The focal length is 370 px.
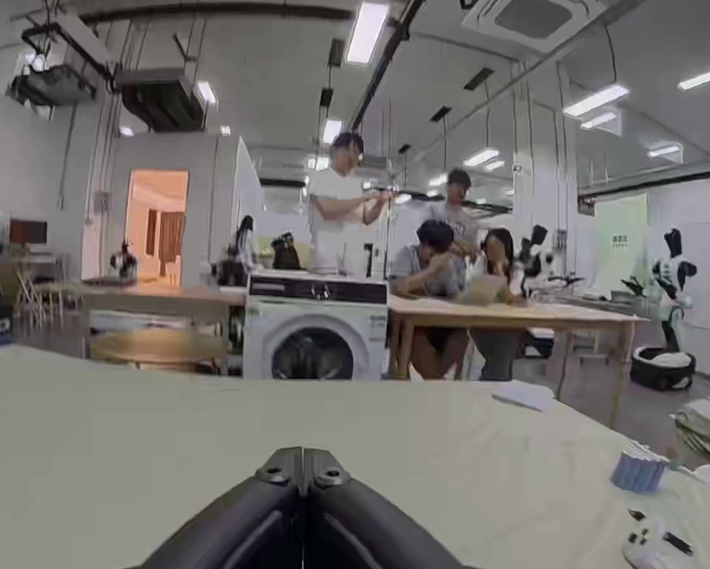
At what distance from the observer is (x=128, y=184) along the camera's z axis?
558.9cm

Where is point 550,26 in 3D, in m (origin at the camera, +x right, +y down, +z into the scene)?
(1.899, -2.347, 2.653)

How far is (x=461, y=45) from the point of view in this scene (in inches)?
234.64

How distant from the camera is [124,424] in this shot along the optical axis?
0.582 meters

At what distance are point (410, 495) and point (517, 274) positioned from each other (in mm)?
2125

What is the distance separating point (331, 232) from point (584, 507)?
1.869m

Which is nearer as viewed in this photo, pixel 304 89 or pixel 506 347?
pixel 506 347

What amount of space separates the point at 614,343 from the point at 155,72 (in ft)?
23.623

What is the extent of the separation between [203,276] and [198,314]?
1.384 m

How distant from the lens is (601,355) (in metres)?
3.979

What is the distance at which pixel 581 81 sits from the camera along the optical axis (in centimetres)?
616.0

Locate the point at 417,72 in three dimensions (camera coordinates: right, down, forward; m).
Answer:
(1.457, -4.534, 7.217)

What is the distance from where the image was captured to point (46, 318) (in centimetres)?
340.0

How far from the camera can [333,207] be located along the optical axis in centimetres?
209.4

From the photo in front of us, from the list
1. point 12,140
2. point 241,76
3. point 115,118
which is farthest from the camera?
point 241,76

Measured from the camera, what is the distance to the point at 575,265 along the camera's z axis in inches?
245.35

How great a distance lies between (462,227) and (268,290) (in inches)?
70.13

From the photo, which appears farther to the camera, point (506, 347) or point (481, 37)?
point (481, 37)

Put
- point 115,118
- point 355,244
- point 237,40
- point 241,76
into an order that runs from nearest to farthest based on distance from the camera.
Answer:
point 355,244, point 115,118, point 237,40, point 241,76

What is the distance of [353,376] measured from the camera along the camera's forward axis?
155.6 centimetres

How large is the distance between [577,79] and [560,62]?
687 millimetres

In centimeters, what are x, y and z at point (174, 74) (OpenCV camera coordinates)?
(-245.5, -300.0, 430.0)

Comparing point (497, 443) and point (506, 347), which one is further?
point (506, 347)
